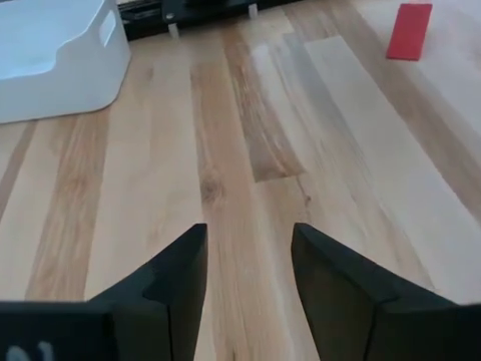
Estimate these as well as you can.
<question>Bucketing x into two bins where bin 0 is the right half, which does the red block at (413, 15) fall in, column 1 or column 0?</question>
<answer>column 0</answer>
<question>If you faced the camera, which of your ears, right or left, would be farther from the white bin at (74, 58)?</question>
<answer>left</answer>
